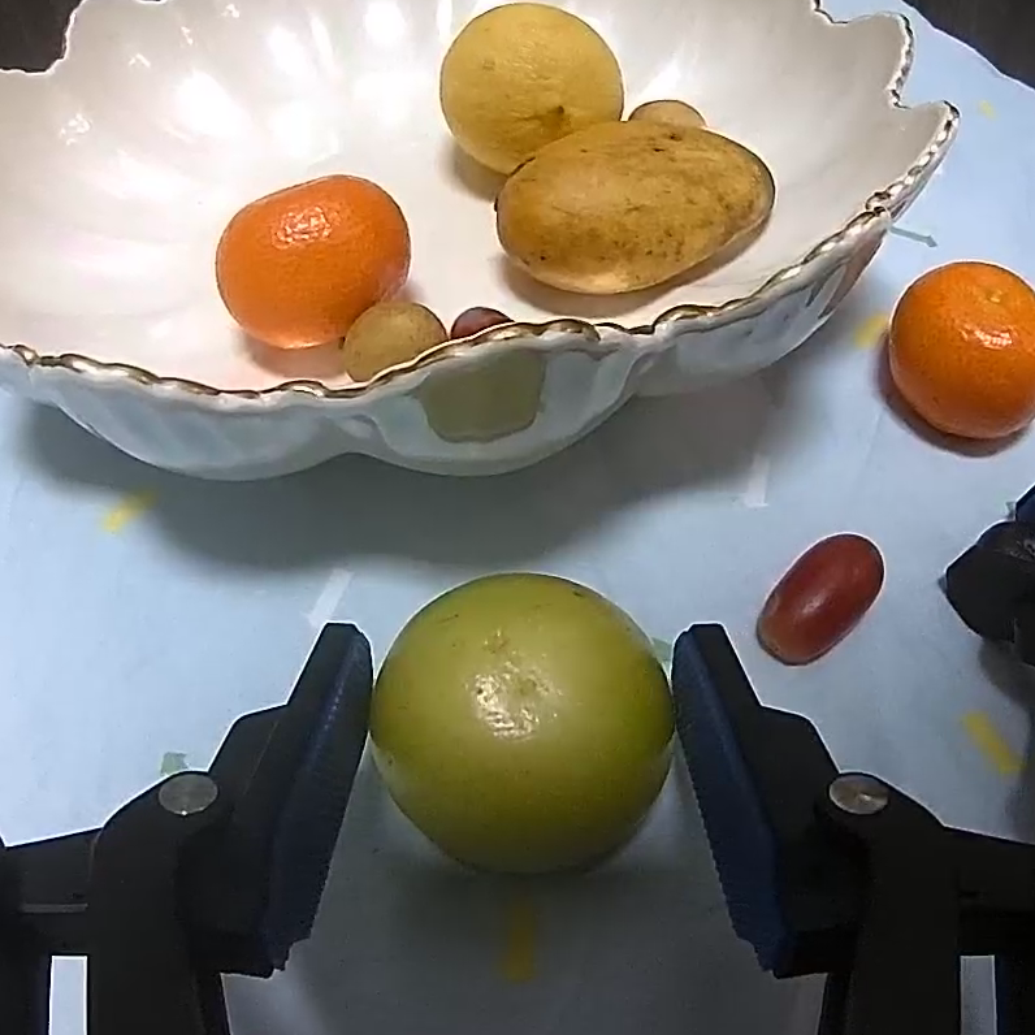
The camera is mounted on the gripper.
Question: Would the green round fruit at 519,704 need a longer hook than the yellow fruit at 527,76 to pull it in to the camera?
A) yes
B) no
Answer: B)

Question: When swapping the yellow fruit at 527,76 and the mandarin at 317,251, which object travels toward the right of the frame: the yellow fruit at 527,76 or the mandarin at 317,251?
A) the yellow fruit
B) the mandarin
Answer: B)

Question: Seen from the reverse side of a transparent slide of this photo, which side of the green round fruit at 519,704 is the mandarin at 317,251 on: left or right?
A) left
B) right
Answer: B)

